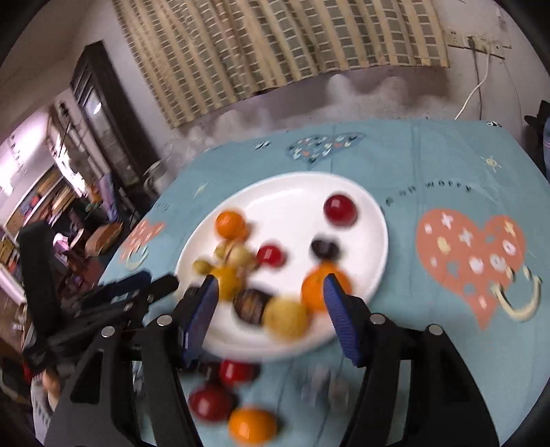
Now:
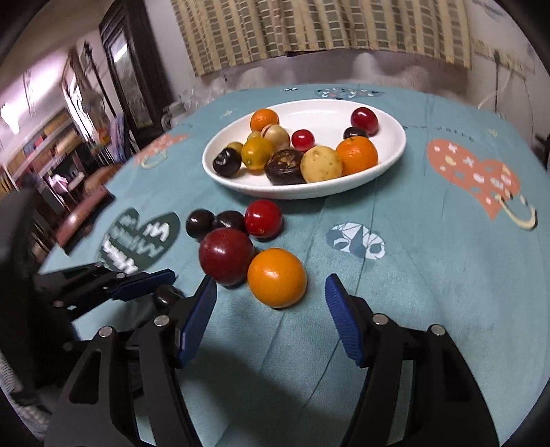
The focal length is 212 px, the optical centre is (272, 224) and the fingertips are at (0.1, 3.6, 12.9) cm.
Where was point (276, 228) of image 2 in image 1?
[249, 379]
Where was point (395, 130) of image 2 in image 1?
[375, 228]
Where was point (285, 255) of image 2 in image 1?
[257, 415]
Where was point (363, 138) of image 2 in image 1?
[335, 262]
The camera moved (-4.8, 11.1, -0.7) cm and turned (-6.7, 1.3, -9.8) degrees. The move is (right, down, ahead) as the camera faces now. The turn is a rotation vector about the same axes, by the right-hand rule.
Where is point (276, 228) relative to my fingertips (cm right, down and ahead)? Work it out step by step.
Same point in image 1: (249, 379)
Lens distortion: too large to triangulate
Estimated depth ≈ 16.7 cm
Right of the camera = (x - centre x) * depth / focal length = (276 - 272) * 16.7 / 212 = 0.3 cm
Down from the camera = (y - centre y) * depth / focal length = (228 - 224) * 16.7 / 212 = 0.3 cm
Offset = (right, down, depth) - fingertips = (0.3, 0.3, 16.7) - (0.1, 3.6, 12.9) = (0.2, -3.3, 3.8) cm
Between the fingers? no
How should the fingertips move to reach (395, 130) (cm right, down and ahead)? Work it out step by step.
Same point in image 1: (375, 228)
Lens distortion: too large to triangulate
Estimated depth ≈ 21.0 cm
Right of the camera ≈ 15.2 cm
Down from the camera ≈ -11.6 cm
Offset = (right, down, depth) - fingertips = (15.2, -11.6, 21.0) - (0.1, 3.6, 12.9) = (15.1, -15.2, 8.1) cm
Between the fingers? no
